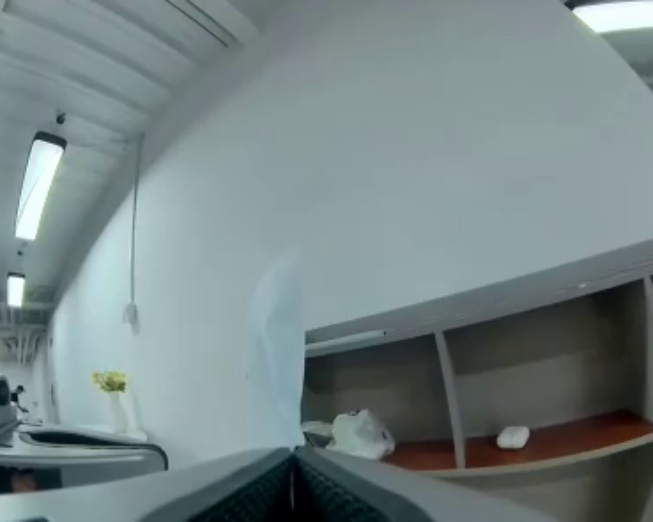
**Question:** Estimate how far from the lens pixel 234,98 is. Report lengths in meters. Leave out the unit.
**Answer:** 1.05

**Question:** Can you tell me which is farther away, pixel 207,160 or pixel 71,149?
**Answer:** pixel 71,149

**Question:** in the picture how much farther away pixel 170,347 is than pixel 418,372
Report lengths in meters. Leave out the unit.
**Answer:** 0.45

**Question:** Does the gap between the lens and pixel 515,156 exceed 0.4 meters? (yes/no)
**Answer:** Yes

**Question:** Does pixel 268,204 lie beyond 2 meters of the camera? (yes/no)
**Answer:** No

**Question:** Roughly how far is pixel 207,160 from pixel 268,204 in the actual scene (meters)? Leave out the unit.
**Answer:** 0.46

